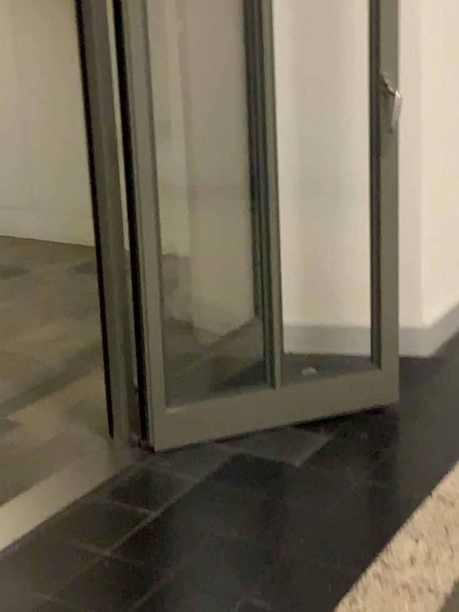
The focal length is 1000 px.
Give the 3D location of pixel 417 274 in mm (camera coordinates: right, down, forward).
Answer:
(713, -120, 3751)

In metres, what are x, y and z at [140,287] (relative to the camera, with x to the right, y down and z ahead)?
(-0.26, -0.05, 2.99)

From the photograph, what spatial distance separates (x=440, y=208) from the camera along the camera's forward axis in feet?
12.7

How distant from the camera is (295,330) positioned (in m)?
3.73

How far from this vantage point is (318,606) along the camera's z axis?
2.21m

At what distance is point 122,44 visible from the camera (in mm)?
2718

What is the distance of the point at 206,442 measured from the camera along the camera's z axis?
299 centimetres

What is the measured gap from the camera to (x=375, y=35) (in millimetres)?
2906

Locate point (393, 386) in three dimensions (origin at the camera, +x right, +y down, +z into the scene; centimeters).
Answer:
(53, 26, 322)

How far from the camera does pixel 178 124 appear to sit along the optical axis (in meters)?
3.76

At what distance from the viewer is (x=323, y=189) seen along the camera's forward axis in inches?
143

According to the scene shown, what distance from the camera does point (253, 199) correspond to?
2.93 m

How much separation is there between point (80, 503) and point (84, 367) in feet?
3.52
